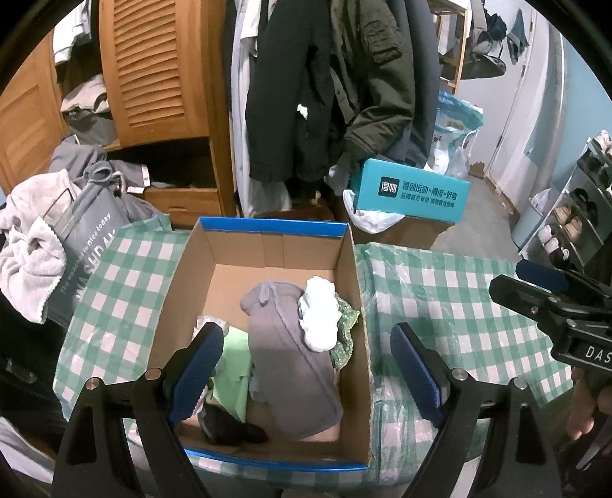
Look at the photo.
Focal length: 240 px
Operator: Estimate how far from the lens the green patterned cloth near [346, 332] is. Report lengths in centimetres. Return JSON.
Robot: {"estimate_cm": 24.3}
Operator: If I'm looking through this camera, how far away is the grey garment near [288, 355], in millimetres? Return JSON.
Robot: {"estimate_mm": 258}
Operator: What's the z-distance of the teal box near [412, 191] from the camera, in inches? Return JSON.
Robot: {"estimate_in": 22.7}
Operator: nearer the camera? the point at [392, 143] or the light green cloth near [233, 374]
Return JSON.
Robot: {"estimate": "light green cloth near [233, 374]"}
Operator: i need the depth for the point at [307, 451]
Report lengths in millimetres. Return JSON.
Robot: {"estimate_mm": 225}
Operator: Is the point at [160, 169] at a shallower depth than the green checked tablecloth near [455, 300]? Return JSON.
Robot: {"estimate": false}
